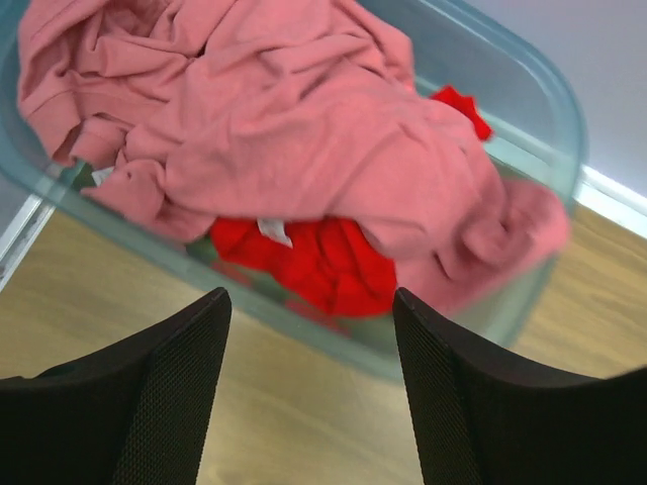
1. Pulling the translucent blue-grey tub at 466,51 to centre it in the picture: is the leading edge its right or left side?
left
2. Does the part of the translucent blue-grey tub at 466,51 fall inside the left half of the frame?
no
